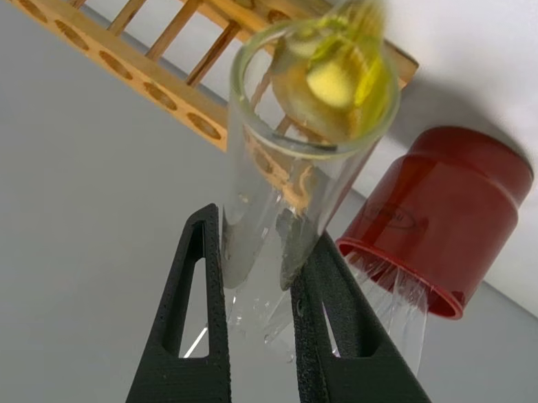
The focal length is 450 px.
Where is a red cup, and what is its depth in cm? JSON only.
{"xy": [432, 225], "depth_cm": 23.4}
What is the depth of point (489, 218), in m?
0.235
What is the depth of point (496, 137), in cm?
24.0
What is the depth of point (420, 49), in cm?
21.9
